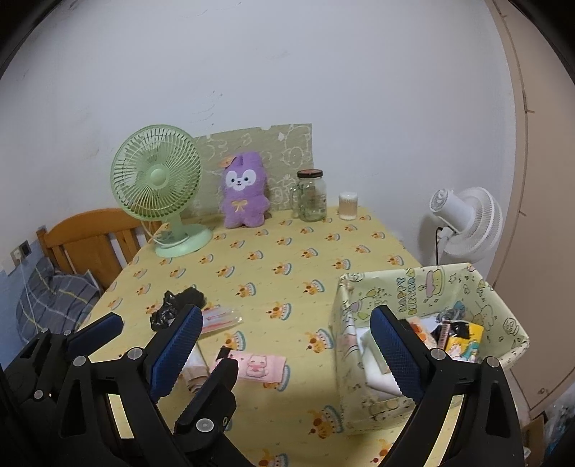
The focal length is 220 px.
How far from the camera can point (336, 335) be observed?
226mm

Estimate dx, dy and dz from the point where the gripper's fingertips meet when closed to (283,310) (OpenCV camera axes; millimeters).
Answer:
(-5, 62, 202)

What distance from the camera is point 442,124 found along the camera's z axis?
22.41 inches

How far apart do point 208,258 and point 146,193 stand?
207 mm

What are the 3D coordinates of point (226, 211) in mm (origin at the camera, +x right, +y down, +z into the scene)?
(-171, -101, 615)

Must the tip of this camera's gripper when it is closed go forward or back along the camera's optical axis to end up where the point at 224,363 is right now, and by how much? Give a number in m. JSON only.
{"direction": "back", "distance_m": 0.030}

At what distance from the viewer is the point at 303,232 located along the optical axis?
1.852 ft

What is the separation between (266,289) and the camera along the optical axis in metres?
0.38

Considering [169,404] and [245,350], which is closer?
[169,404]

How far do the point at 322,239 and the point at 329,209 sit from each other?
214 millimetres

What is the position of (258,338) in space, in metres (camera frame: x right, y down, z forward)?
(-0.037, 0.128, 0.287)

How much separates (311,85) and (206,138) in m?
0.36

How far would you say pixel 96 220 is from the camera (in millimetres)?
658

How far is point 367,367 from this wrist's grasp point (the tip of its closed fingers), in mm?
142

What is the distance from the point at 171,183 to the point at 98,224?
592 millimetres

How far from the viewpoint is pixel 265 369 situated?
23.3 centimetres

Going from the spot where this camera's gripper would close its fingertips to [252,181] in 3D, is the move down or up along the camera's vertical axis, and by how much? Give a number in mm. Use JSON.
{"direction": "up", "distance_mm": 216}

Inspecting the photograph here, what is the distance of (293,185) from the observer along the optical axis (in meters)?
0.69

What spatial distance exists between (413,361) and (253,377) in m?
0.21

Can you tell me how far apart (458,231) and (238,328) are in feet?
2.38

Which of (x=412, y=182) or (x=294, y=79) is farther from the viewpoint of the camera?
(x=412, y=182)

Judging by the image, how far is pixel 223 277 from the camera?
423mm

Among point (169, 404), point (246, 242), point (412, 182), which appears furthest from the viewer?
point (412, 182)

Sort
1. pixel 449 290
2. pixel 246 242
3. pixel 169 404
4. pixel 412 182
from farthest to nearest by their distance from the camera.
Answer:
pixel 412 182 > pixel 246 242 > pixel 449 290 > pixel 169 404

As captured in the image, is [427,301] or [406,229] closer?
[427,301]

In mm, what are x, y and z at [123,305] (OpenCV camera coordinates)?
(-327, 120, 347)

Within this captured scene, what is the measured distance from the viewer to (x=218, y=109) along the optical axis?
0.56m
